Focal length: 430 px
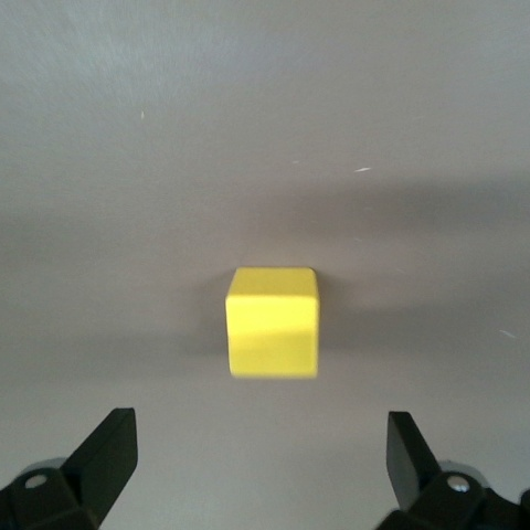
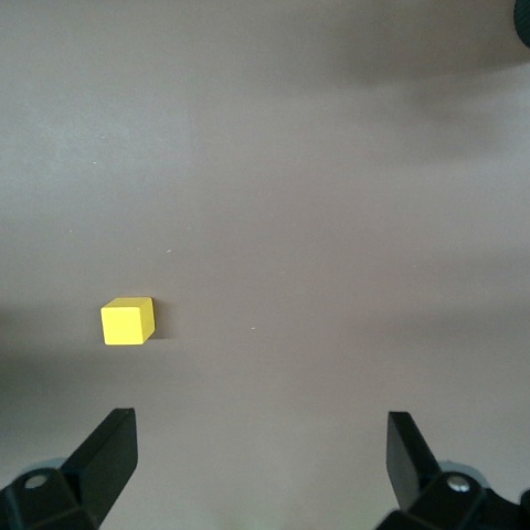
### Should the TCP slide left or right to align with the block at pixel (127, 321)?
left

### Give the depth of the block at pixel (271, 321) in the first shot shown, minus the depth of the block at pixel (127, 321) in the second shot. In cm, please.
-30.3 cm

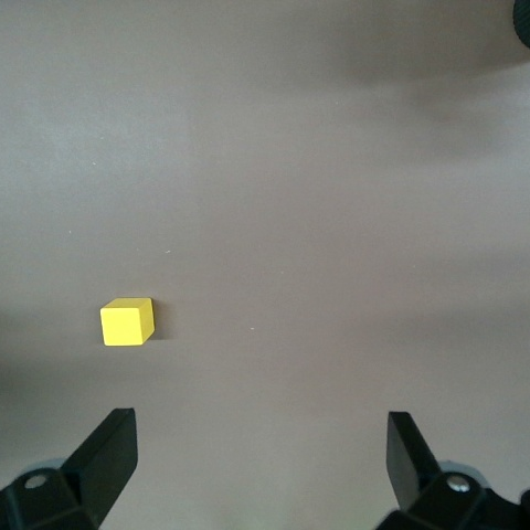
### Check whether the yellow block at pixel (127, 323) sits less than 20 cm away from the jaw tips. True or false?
false

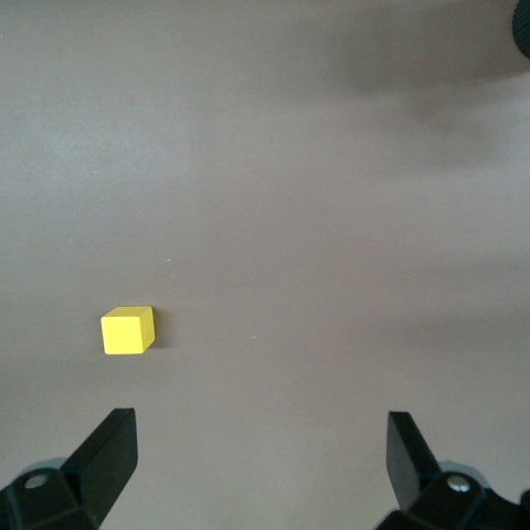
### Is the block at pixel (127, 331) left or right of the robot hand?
left

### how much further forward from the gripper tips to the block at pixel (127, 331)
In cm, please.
about 36.0 cm

